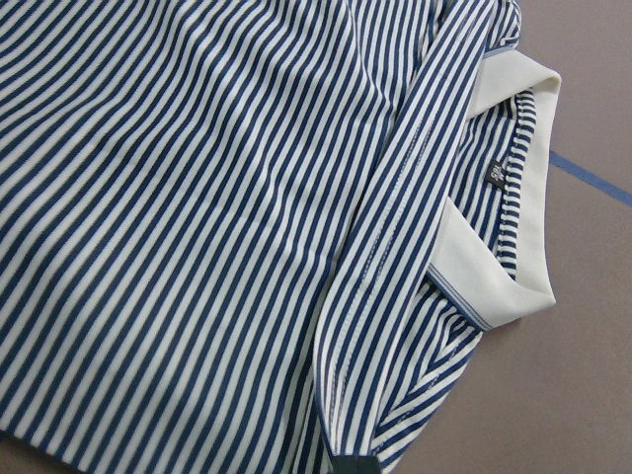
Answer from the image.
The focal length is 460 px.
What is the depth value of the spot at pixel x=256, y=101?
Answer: Seen from the camera, the spot at pixel x=256, y=101 lies at a depth of 0.242 m.
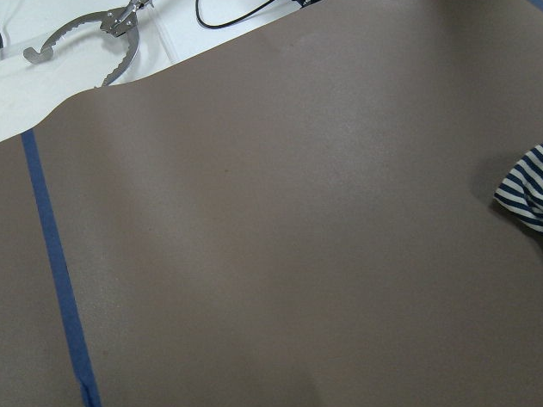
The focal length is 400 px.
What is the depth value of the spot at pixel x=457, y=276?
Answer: Seen from the camera, the spot at pixel x=457, y=276 lies at a depth of 0.219 m.
